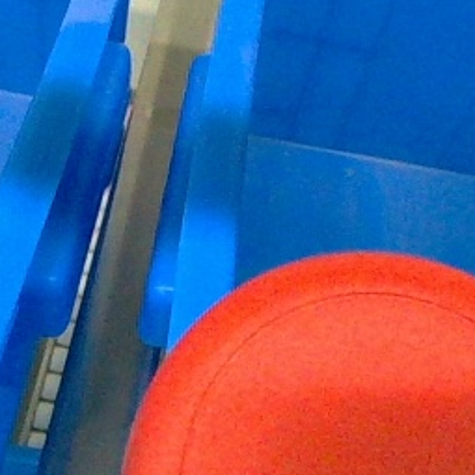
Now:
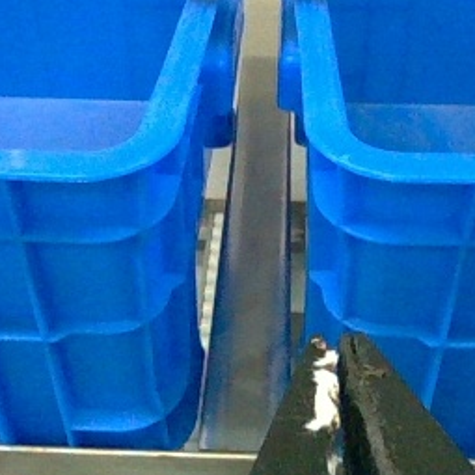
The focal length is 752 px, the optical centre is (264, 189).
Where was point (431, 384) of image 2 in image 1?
out of view
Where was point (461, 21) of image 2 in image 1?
[434, 77]
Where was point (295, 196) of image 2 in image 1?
hidden
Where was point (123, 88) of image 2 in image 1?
out of view
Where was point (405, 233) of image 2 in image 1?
out of view
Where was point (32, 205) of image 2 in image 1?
out of view
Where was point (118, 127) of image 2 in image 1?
out of view
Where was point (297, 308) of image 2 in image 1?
out of view
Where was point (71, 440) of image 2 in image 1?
out of view
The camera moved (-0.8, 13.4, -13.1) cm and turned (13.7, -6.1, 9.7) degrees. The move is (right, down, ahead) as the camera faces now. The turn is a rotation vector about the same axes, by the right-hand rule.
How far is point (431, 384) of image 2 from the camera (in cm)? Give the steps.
Same point in image 1: out of view, so can't triangulate
Depth ≈ 28.1 cm
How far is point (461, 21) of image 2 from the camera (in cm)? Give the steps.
Same point in image 1: (434, 77)
Lens distortion: small
Without the rotation = (434, 77) rotated by (-13.7, 6.1, -9.7) degrees = (511, 222)
Shift in y = 222 − 21 = 201 px
Pixels from centre = 222 − 189 = 33 px
Depth = (focal length × move down − pixels from centre × move ahead) ÷ shift = (752 × 13.4 − 33 × (-13.1)) ÷ 201 = (10076.8 − (-432.3)) ÷ 201 = 10509.1 ÷ 201 = 52.3 cm
